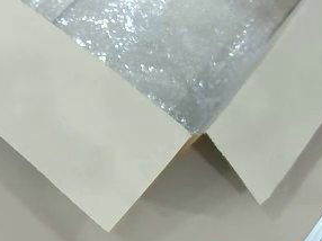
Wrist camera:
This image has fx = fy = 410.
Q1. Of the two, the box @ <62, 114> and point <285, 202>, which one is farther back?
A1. point <285, 202>

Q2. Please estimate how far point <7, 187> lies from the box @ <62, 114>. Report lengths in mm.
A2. 127 mm

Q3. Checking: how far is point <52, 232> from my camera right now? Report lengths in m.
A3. 0.440 m

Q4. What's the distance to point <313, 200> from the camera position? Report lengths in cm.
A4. 47.7 cm

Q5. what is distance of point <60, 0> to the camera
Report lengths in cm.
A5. 49.6 cm

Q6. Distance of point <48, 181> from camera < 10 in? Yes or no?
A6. no

